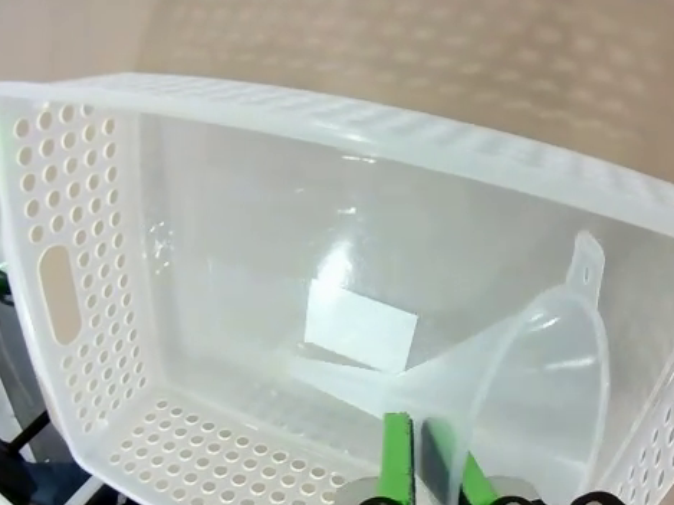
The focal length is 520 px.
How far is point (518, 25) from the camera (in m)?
0.15
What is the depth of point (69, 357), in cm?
22.5
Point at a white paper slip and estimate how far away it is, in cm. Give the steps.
Location: (359, 325)
Opposite edges: (308, 307), (409, 347)
Size in the image = sqrt((409 - 308)^2 + (347 - 307)^2) = 109 px
True size ≈ 5.1 cm
Depth = focal length * true size / size in the image = 520 * 5.1 / 109 = 24.3 cm
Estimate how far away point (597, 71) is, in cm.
14.9
